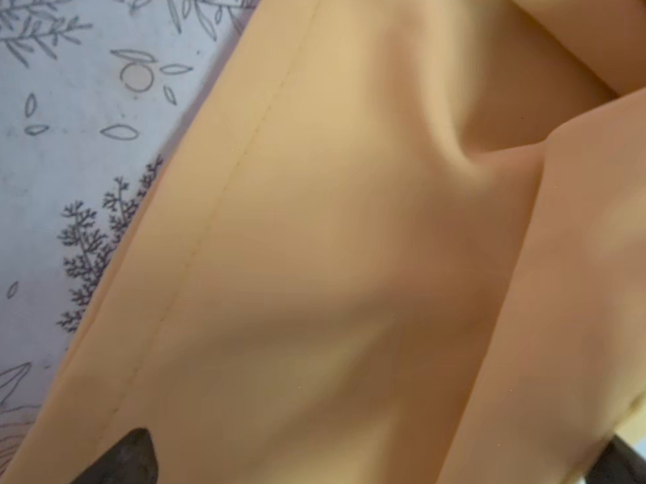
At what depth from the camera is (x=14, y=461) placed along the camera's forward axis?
0.12 meters

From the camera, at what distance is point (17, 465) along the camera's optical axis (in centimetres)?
11.7

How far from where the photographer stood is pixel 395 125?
0.423ft

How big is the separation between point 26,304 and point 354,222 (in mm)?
82

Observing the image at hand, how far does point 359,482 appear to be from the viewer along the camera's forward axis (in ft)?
0.44

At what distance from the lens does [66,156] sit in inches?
4.55

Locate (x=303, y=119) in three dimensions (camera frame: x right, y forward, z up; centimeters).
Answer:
(-0.5, 12.5, 3.3)

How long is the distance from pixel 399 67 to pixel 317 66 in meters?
0.02

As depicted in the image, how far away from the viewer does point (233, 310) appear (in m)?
0.13

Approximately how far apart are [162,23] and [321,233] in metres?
0.07

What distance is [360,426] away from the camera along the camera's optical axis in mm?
134

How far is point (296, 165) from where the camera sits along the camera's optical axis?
126 millimetres

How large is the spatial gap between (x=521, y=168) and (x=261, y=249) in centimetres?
8.0

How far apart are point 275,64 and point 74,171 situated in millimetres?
55

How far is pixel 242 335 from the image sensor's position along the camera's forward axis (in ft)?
0.42

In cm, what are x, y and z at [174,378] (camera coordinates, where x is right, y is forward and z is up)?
(-3.7, 12.4, -3.2)

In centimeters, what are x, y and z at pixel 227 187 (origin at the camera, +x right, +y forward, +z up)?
(-2.5, 12.2, 1.4)

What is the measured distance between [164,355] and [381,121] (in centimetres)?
8.4
